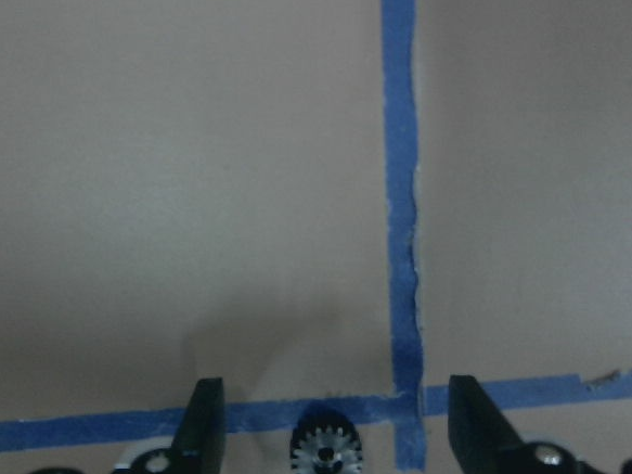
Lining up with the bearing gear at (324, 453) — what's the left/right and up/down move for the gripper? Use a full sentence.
For the TCP to aim directly at the bearing gear at (324, 453), the required in-plane correction is 3 mm to the left and 14 mm down.
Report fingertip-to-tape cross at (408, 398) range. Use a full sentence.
The separation between the fingertips and the tape cross at (408, 398) measures 23 mm.
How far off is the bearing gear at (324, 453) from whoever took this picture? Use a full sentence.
Along the camera's viewing axis, the bearing gear at (324, 453) is 155 mm out.
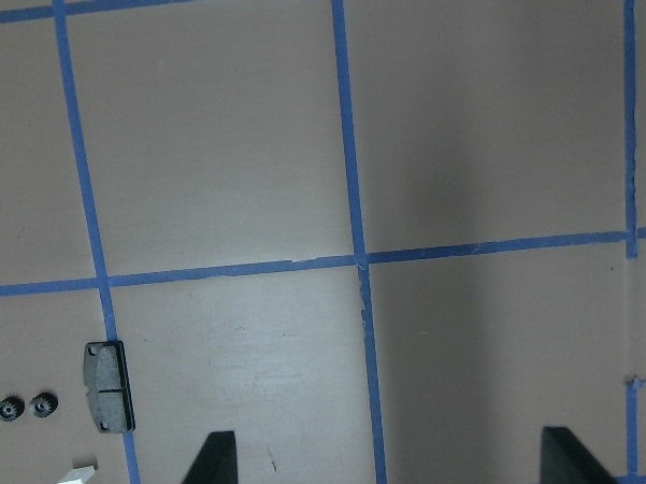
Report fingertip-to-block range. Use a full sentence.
The separation between the fingertips and the block measures 386 mm.
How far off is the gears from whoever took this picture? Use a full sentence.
Along the camera's viewing axis, the gears are 476 mm out.
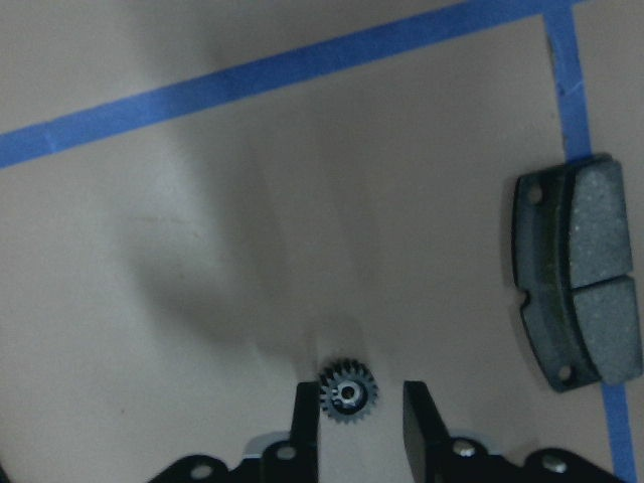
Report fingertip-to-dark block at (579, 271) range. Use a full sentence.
The separation between the fingertips and the dark block at (579, 271) measures 92 mm.
